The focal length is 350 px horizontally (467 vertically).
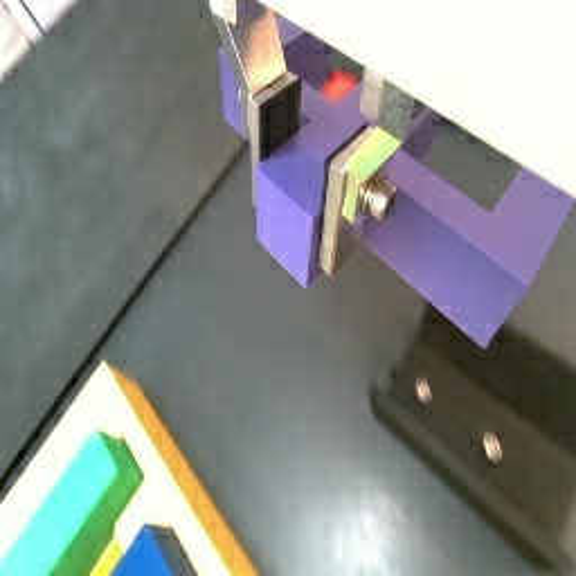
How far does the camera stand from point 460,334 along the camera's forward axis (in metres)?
0.256

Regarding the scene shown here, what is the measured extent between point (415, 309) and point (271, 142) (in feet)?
0.664

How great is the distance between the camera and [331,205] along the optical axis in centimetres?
12.5

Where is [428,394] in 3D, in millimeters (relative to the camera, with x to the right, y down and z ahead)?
(108, 58, 258)

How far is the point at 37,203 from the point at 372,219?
368mm

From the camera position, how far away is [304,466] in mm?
279

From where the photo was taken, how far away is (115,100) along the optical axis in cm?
39.0

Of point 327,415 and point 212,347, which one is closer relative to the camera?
point 327,415

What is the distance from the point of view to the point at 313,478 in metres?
0.274

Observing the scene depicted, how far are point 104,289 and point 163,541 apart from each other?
0.245 metres

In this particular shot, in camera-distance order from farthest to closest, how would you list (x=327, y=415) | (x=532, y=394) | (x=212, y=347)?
(x=212, y=347)
(x=327, y=415)
(x=532, y=394)

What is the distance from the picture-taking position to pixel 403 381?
27.4cm

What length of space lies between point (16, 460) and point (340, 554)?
350mm

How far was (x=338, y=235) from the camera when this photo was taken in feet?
0.432

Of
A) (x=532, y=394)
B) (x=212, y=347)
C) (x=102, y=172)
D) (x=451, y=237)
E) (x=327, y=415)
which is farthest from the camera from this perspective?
(x=102, y=172)

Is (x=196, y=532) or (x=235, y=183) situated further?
(x=235, y=183)

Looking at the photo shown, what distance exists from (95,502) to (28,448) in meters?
0.207

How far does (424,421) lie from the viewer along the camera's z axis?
0.259 meters

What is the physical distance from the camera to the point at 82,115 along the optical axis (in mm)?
379

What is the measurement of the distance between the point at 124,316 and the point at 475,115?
405mm

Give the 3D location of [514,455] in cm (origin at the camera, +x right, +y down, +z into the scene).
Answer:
(15.5, 8.3, 23.3)

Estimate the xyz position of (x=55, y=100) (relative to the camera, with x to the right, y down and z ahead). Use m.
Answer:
(-0.240, -0.152, 0.370)

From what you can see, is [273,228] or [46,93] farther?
[46,93]
